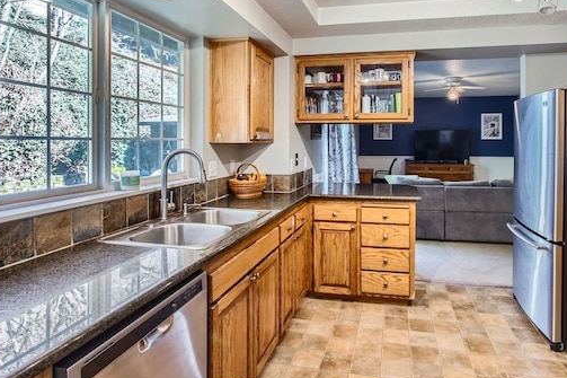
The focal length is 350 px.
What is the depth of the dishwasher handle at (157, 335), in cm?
109.6
